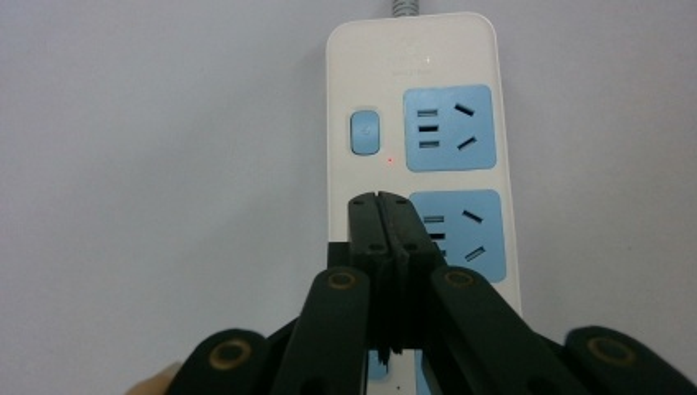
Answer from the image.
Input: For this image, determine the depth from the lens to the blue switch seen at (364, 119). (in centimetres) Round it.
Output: Estimated at 15 cm.
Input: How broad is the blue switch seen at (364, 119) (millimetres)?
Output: About 11 mm across.
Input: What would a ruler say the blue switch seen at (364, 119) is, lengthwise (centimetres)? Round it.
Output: Somewhere around 2 cm.
